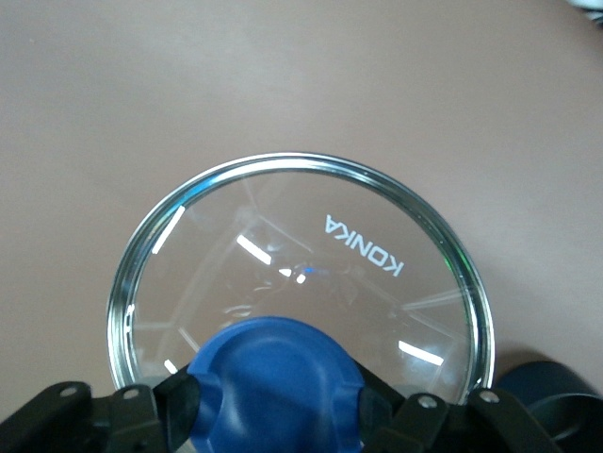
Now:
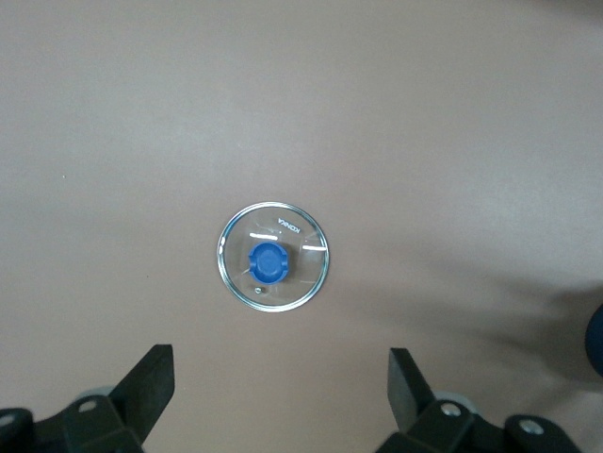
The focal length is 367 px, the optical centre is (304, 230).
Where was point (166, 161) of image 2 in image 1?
[151, 69]
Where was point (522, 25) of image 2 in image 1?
[570, 72]
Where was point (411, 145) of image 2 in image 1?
[408, 152]
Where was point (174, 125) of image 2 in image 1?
[172, 32]
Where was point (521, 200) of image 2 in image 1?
[490, 247]
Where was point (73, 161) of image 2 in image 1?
[46, 26]
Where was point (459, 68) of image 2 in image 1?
[489, 92]
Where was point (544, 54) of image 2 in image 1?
[576, 111]
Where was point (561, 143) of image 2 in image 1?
[550, 207]
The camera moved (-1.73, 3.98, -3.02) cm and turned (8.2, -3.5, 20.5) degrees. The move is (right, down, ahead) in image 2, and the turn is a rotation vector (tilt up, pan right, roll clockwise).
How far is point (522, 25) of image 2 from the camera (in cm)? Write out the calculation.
Same point in image 1: (570, 72)
Lens distortion: small
Without the rotation = (570, 72) rotated by (-8.2, 3.5, -20.5) degrees = (523, 42)
Disparity in y = 42 - 25 = 17 px
Pixels from centre = 42 - 230 = -188 px
Depth = (focal length * move down - pixels from centre * move ahead) / disparity = (367 * 3.98 - (-188) * (-3.02)) / 17 = (1460.66 - 567.76) / 17 = 892.9 / 17 = 52.5 cm
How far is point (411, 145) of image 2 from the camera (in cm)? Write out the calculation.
Same point in image 1: (408, 152)
Lens distortion: small
Without the rotation = (408, 152) rotated by (-8.2, 3.5, -20.5) degrees = (404, 169)
Disparity in y = 169 - 145 = 24 px
Pixels from centre = 169 - 230 = -61 px
Depth = (focal length * move down - pixels from centre * move ahead) / disparity = (367 * 3.98 - (-61) * (-3.02)) / 24 = (1460.66 - 184.22) / 24 = 1276.44 / 24 = 53.2 cm
